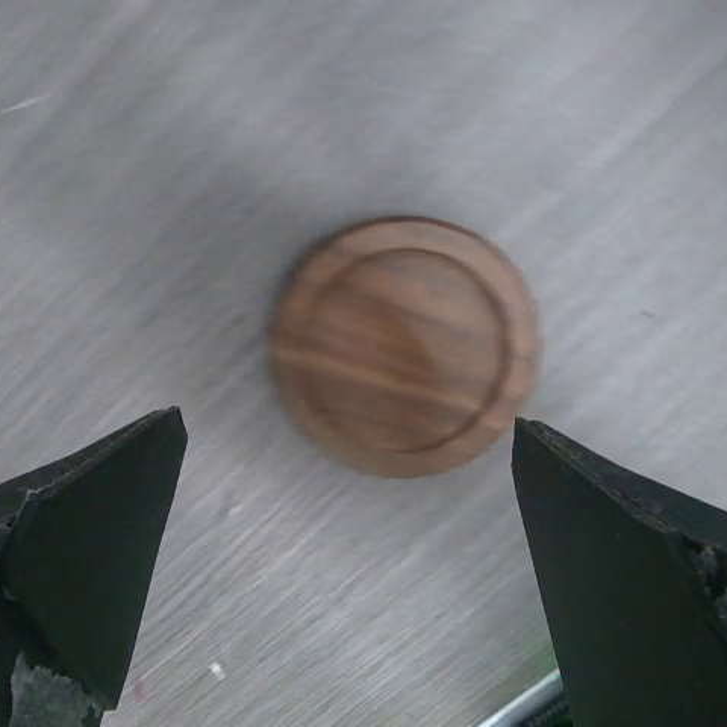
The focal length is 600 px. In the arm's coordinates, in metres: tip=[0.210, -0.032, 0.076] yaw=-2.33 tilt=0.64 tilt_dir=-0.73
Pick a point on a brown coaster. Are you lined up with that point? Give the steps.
Brown coaster: pixel (405, 336)
Spot straight below the gripper: (350, 382)
Offset right in the image ≈ 0.018 m
Offset up in the image ≈ 0.016 m
Image right, in the arm's axes = (cos(yaw), sin(yaw)) = (cos(-2.33), sin(-2.33)) = (-0.688, -0.725)
Image up, in the arm's axes = (-sin(yaw), cos(yaw)) = (0.725, -0.688)
Move = offset right · image right + offset up · image up = 0.018 · (-0.688, -0.725) + 0.016 · (0.725, -0.688) = (-0.001, -0.024) m
Goal = tip + move = (0.210, -0.032) + (-0.001, -0.024) = (0.209, -0.056) m
Length of the move = √((-0.001)² + (-0.024)²) = 0.024 m
Lined up (within 0.02 m)? 0.024 ≥ 0.02, so no
